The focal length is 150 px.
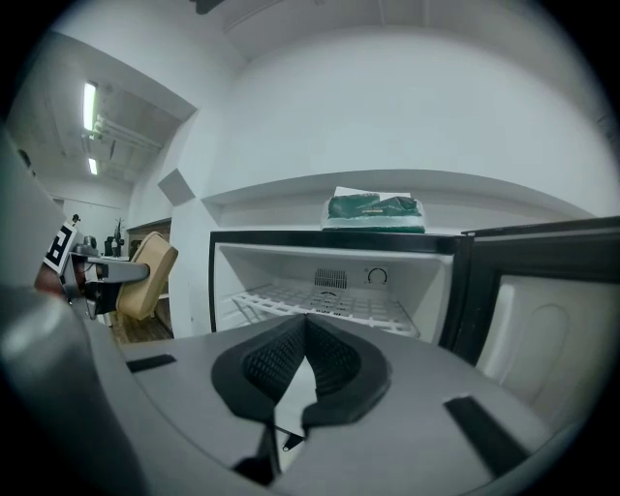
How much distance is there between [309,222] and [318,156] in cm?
27.7

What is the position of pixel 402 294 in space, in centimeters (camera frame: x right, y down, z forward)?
(19.5, 10.5, 26.9)

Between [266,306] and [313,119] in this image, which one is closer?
[266,306]

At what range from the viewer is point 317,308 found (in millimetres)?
276

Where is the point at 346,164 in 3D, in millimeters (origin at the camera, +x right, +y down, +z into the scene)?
(124, -270, 453)

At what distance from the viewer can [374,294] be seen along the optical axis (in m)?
0.345

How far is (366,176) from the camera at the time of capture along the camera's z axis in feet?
1.535

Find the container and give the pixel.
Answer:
(154, 276)

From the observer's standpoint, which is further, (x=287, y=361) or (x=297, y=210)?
(x=297, y=210)

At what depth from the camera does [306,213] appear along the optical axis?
2.158 ft

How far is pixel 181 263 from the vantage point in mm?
759

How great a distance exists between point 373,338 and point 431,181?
593mm

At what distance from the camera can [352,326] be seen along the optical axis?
0.083 meters

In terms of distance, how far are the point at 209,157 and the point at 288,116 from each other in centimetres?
57.6

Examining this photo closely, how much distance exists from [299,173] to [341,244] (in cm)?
43.2

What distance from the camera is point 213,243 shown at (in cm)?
26.7

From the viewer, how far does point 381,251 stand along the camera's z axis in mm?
160

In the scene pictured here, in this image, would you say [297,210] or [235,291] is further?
[297,210]
